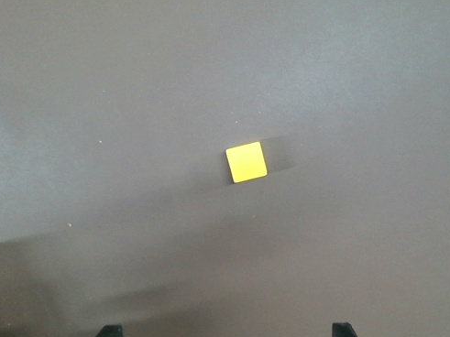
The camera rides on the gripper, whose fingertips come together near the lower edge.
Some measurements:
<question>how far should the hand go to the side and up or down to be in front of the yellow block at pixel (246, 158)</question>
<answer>right 0.6 cm, up 7.9 cm</answer>
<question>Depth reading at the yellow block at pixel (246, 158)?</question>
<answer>51.1 cm</answer>
